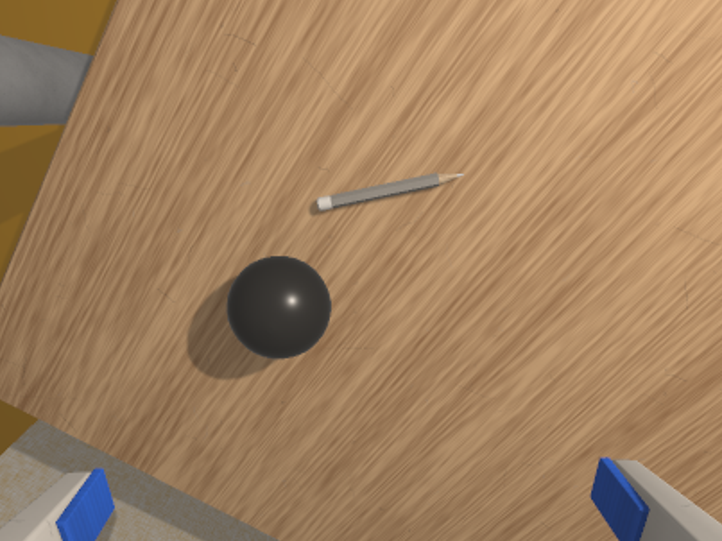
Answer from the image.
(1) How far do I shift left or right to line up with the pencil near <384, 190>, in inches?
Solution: 0.9 inches to the right.
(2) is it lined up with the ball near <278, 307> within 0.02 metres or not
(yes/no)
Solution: No.
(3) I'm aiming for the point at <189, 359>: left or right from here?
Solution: Left.
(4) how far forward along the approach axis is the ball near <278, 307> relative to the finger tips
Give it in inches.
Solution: 5.8 inches.
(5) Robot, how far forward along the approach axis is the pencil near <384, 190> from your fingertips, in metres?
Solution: 0.195 metres.
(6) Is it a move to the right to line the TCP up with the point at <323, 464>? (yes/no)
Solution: No.
